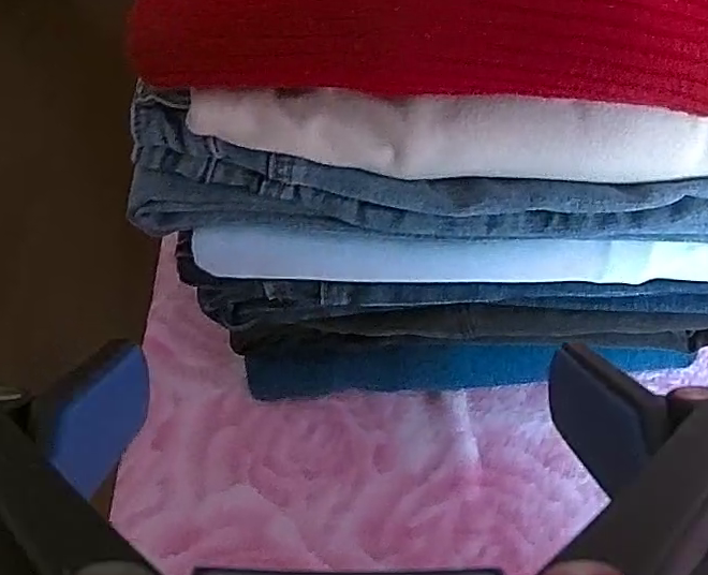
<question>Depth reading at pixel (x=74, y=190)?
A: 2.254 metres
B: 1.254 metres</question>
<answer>B</answer>
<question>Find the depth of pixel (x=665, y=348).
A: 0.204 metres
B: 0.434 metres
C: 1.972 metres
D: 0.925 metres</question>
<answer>B</answer>
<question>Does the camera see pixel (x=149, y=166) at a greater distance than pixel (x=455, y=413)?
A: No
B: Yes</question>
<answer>A</answer>
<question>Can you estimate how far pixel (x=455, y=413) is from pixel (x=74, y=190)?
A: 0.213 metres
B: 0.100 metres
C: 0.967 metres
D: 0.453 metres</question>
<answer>C</answer>
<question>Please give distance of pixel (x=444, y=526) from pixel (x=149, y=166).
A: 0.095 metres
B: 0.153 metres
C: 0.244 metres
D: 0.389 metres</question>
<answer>C</answer>
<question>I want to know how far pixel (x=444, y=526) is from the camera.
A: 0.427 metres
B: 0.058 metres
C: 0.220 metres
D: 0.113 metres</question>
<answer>A</answer>
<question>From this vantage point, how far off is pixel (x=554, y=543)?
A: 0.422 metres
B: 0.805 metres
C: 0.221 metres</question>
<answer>A</answer>
